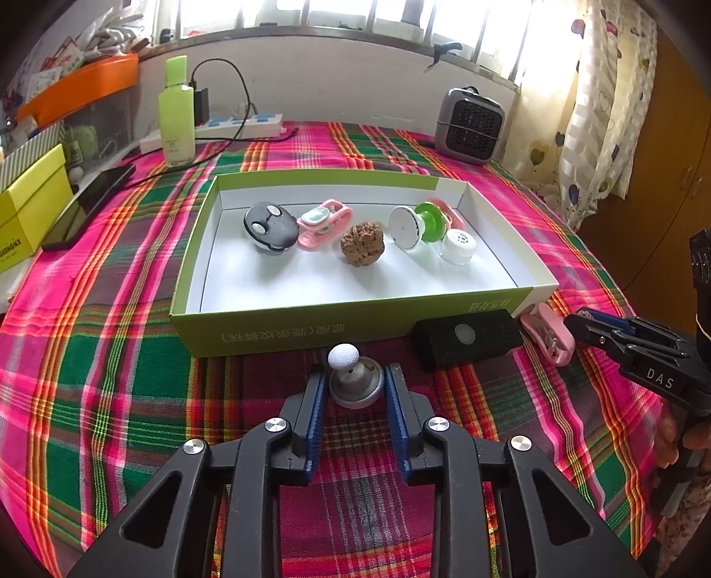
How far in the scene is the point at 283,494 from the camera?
0.093 meters

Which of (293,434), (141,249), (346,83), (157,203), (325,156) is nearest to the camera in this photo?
(293,434)

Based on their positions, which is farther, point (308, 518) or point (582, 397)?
point (582, 397)

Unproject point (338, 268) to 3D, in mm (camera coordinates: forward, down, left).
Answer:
(182, -22, 11)

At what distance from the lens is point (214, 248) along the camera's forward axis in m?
0.177

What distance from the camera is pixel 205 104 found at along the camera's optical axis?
0.314 meters

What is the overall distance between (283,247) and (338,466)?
134 mm

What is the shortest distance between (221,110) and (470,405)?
0.656 meters

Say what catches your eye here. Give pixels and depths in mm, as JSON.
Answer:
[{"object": "box", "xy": [311, 327], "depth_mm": 124}, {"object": "grey knob", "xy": [356, 383], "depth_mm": 111}]

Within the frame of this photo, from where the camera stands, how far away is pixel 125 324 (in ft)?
0.420

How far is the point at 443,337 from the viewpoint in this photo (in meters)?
0.134

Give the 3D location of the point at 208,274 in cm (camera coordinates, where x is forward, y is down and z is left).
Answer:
(16.1, -1.9, 9.6)

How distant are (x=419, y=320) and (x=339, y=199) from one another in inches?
5.69

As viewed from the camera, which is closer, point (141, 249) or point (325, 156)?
point (141, 249)

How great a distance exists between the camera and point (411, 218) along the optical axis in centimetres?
18.6

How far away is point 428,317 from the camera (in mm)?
141

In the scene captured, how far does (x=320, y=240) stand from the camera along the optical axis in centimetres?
19.3

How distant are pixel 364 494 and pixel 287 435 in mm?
55
